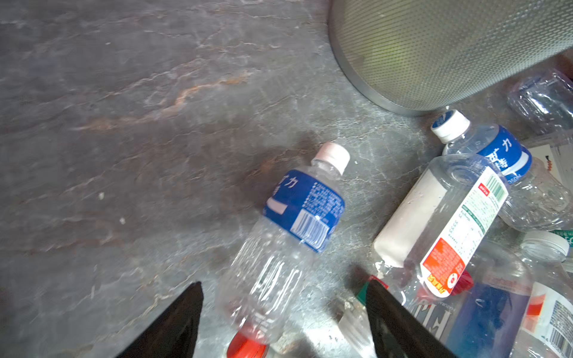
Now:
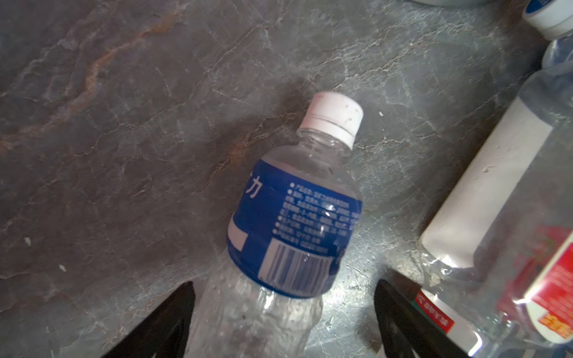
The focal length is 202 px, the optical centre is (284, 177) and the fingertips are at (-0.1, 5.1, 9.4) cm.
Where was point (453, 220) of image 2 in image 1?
[393, 234]
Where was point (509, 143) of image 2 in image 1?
[424, 193]
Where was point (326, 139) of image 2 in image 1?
[328, 167]
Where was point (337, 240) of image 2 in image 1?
[332, 218]
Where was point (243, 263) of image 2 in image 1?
[281, 222]
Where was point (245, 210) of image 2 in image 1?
[284, 194]
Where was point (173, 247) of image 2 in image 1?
[210, 221]
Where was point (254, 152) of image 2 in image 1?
[277, 168]
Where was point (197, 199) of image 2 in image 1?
[234, 190]
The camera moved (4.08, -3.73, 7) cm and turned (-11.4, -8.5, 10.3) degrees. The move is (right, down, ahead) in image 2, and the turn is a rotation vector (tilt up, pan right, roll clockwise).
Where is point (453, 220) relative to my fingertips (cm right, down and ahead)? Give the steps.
In image 1: (393, 234)
Lens distortion: small
With the camera's turn undone = (393, 234) rotated by (11.4, 8.5, -10.3) degrees = (437, 172)
Shift in y = 172 − 220 = -48 px
Pixels from centre = 172 − 177 = -5 px
Depth = (focal length × move down − pixels from centre × move ahead) ÷ shift = (202 × (-3.73) − (-5) × 7) ÷ (-48) = (-753.46 − (-35)) ÷ (-48) = -718.46 ÷ (-48) = 15.0 cm
Right of the camera ≈ 12.6 cm
Down from the camera ≈ 3.0 cm
Offset = (right, down, depth) − fingertips = (12.6, 3.0, 15.0) − (-0.1, 5.1, 9.4) = (12.7, -2.1, 5.6) cm
Would the fingertips close on that exact spot? no
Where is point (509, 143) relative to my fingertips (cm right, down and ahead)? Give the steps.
In image 1: (424, 193)
Lens distortion: small
With the camera's turn undone = (424, 193) rotated by (11.4, 8.5, -10.3) degrees = (474, 120)
Shift in x = 474 − 509 = -35 px
Pixels from centre = 474 − 284 = 190 px
Depth = (focal length × move right − pixels from centre × move ahead) ÷ shift = (202 × 4.08 − 190 × 7) ÷ (-35) = (824.16 − 1330) ÷ (-35) = -505.84 ÷ (-35) = 14.5 cm
Right of the camera = (x − centre x) × depth ÷ focal length = (509 − 284) × 14.5 ÷ 202 = 16.2 cm
Down from the camera = (y − centre y) × depth ÷ focal length = (143 − 177) × 14.5 ÷ 202 = -2.4 cm
Offset = (right, down, depth) − fingertips = (16.2, -2.4, 14.5) − (-0.1, 5.1, 9.4) = (16.3, -7.5, 5.1) cm
Would the fingertips close on that exact spot? no
